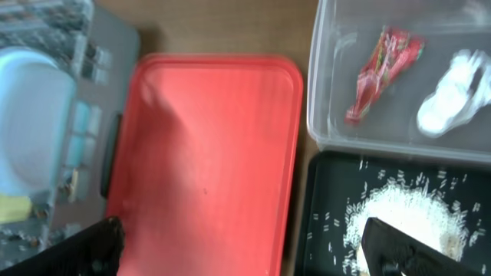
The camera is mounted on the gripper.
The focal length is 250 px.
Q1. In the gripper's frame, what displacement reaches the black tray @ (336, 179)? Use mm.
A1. 123 millimeters to the right, 118 millimeters down, 207 millimeters forward.

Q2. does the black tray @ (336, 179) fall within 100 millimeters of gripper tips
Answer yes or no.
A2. No.

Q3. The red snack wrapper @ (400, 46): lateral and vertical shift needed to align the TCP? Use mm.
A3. 199 millimeters to the right, 46 millimeters up.

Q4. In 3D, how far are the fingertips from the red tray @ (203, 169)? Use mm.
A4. 300 millimeters.

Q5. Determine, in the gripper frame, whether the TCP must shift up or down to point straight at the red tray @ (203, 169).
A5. Down.

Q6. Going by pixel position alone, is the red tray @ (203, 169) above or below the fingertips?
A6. Above.

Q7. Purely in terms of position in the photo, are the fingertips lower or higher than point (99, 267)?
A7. Higher.

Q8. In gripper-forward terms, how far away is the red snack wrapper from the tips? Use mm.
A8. 265 millimeters.

